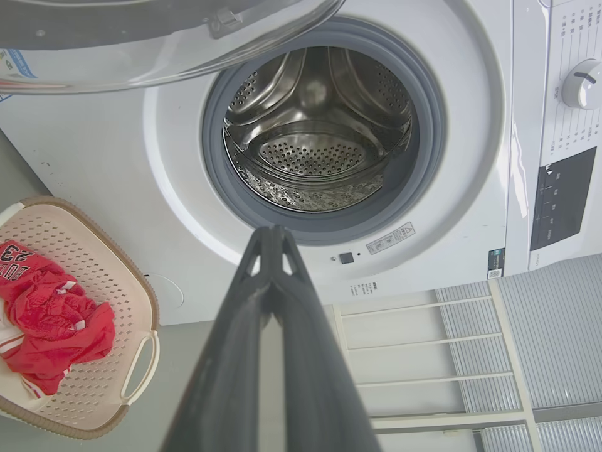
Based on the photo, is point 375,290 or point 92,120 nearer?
point 92,120

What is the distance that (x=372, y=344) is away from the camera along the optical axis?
2.076 meters

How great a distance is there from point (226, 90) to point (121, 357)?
0.454 m

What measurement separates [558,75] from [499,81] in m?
0.073

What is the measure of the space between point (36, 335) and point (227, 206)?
319 millimetres

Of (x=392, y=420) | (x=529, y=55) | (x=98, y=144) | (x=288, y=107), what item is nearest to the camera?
(x=529, y=55)

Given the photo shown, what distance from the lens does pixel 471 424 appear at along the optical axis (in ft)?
5.658

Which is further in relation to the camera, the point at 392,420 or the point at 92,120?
the point at 392,420

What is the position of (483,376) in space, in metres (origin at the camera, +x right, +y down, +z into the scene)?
(0.981, 0.809, 1.717)

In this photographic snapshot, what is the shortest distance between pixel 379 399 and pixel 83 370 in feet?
6.275

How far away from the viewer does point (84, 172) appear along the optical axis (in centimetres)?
46.9

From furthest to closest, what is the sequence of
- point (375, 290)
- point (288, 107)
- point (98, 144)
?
point (288, 107) → point (375, 290) → point (98, 144)

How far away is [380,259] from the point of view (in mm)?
564

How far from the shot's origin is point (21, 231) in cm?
41.9

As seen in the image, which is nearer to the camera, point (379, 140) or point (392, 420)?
point (379, 140)

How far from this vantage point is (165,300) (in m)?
0.644

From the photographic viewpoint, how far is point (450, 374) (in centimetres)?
185.2

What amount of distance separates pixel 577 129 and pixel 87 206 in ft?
2.471

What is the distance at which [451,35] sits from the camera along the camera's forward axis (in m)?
0.362

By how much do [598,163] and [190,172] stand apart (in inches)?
24.04

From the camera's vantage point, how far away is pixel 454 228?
19.60 inches

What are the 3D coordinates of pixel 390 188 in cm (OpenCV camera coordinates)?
(14.2, -6.0, 49.9)

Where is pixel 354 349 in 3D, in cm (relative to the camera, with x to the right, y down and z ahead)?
(35.3, 82.4, 209.6)
